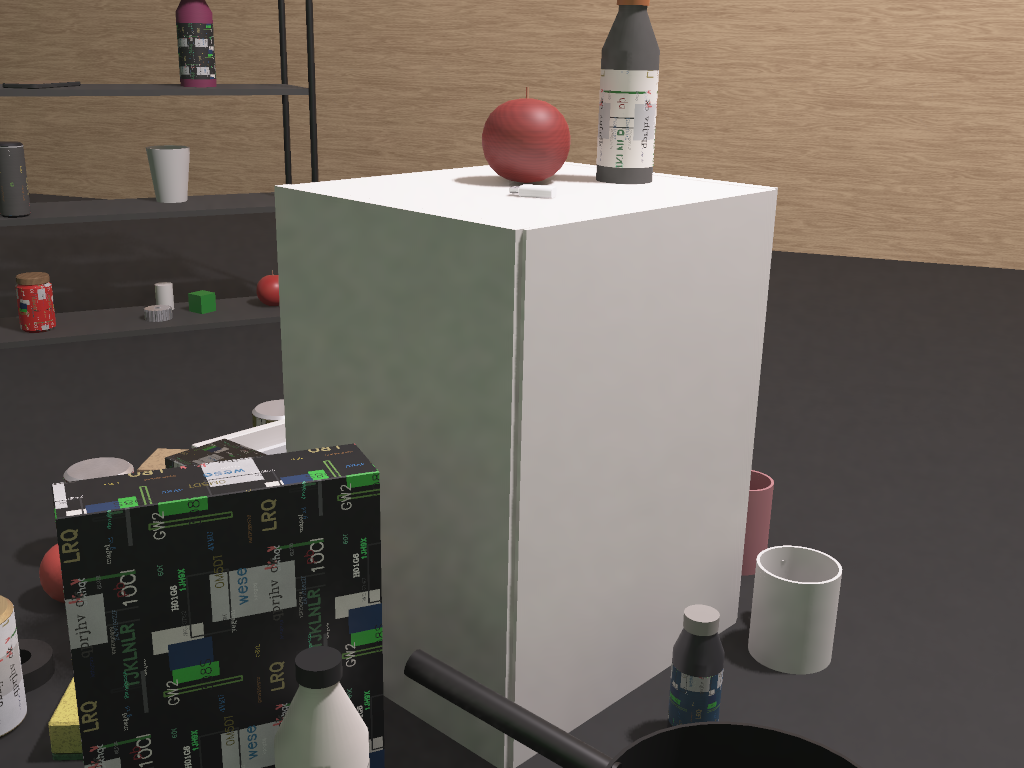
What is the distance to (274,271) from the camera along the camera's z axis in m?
2.753

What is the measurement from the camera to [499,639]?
877mm

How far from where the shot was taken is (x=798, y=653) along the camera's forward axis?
1.050 meters

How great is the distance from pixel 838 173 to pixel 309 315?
94.89 inches

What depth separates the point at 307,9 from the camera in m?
2.124

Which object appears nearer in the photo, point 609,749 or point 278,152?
point 609,749

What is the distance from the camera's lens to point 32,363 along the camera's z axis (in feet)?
6.456

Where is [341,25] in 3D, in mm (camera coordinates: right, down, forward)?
(-527, -1109, 3379)

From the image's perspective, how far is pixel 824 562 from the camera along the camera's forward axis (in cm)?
108.8

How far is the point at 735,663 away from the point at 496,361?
1.490 feet

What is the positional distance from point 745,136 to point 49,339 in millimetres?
1947

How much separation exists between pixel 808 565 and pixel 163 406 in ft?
3.588

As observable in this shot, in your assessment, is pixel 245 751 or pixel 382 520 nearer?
pixel 245 751

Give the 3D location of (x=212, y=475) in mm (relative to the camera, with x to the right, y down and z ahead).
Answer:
(-197, 60, 720)

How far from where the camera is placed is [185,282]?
8.576ft

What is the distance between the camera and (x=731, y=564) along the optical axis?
1.111 meters

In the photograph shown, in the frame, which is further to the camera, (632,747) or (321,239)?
(321,239)
